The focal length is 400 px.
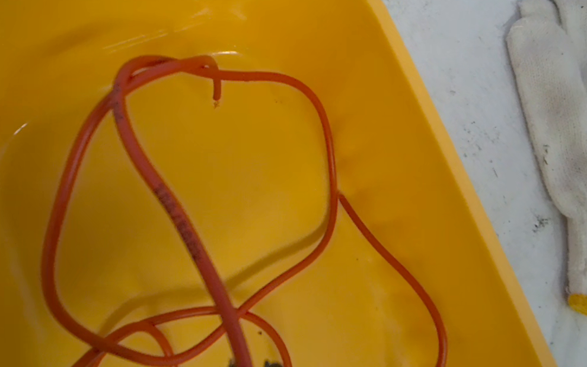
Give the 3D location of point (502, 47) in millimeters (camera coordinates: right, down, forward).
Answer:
(122, -76, 245)

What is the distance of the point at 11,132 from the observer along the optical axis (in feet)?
0.469

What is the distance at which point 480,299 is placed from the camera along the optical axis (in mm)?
148

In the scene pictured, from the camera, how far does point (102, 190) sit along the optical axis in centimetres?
15.7

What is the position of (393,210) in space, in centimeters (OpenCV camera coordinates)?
(4.0, 1.0, 16.8)

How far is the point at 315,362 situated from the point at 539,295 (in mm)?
130

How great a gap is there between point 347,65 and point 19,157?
131 mm

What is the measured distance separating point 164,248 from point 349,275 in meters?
0.083

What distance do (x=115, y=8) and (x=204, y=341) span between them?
0.402 feet

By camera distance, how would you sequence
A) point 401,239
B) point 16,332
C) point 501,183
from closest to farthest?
1. point 16,332
2. point 401,239
3. point 501,183

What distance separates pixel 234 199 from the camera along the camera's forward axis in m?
0.176

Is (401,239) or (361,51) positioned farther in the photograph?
(401,239)

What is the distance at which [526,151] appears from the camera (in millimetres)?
238

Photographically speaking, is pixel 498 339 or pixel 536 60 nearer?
pixel 498 339

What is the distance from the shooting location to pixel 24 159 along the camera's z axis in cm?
14.6

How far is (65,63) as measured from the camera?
0.453 ft

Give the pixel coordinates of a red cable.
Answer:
(169, 206)

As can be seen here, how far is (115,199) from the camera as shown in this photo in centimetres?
15.8
